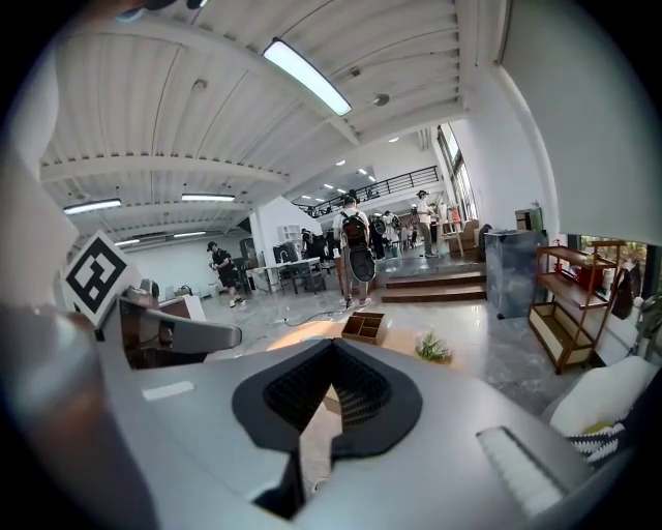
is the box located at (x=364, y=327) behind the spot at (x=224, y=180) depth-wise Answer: no
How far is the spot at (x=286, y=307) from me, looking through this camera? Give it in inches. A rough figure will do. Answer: The camera is separated from the spot at (x=286, y=307) by 110 inches.
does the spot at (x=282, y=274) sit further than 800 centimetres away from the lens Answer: no
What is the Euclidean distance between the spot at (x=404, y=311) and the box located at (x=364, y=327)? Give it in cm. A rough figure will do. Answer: The 3D distance between the spot at (x=404, y=311) and the box located at (x=364, y=327) comes to 133 centimetres.
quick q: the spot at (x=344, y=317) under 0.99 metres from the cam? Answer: no
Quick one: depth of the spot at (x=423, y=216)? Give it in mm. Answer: The camera sees the spot at (x=423, y=216) at a depth of 3111 millimetres.
